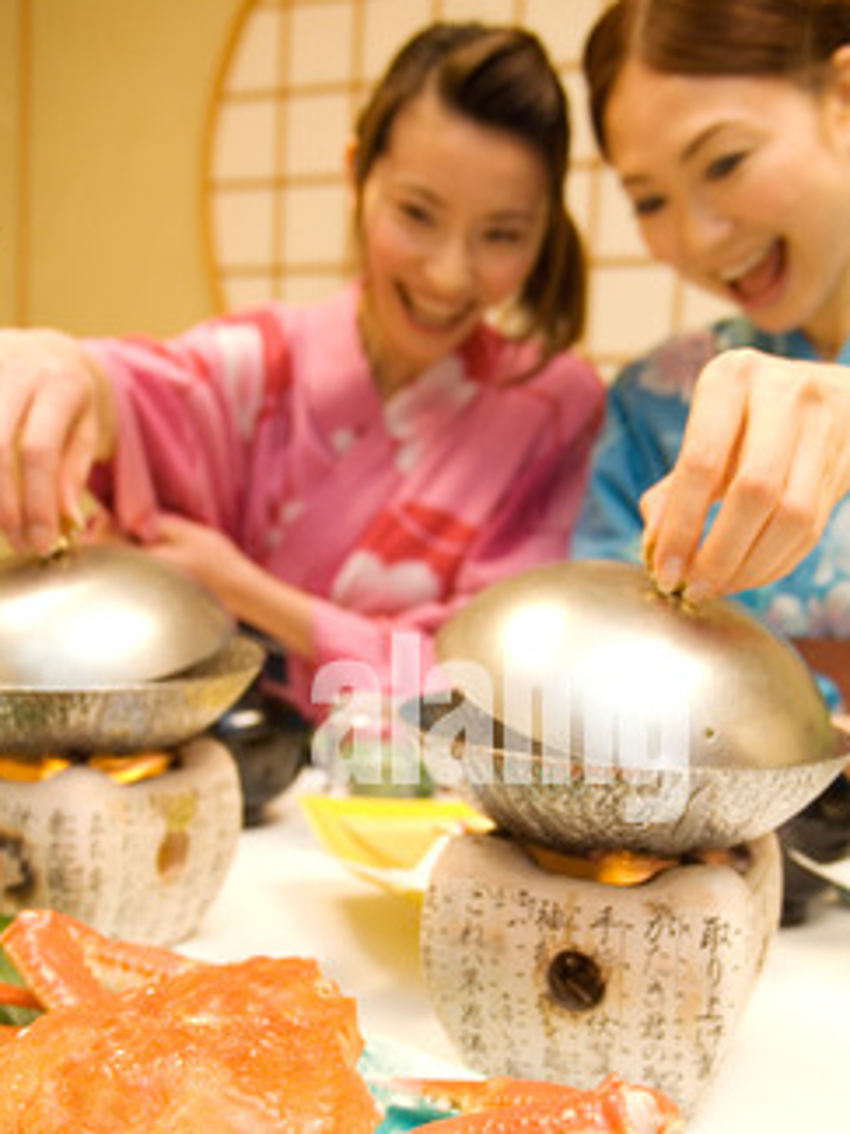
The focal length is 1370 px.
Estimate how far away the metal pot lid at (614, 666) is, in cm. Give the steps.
Endpoints: (443, 663), (807, 669)
Actual size ≈ 15.2 cm
Size in pixels = √((807 - 443)² + (669 - 663)²) = 364 px
Distance from the camera = focal length · actual size / size in pixels = 1370 · 15.2 / 364 = 57.2 cm
